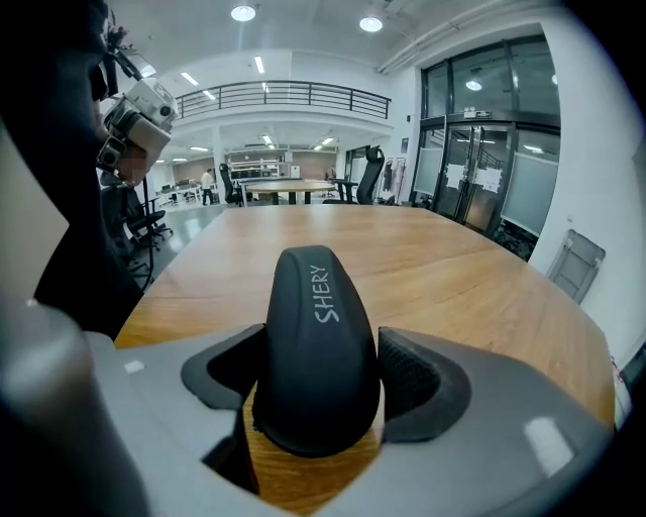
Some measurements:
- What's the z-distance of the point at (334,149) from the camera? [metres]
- 4.40 m
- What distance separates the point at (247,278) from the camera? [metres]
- 0.21 m
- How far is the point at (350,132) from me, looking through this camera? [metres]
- 3.78 m
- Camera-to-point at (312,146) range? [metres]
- 4.28 m
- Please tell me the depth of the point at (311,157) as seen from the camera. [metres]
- 4.37 m
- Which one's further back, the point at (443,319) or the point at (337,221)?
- the point at (337,221)
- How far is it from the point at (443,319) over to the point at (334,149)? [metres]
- 5.47 m
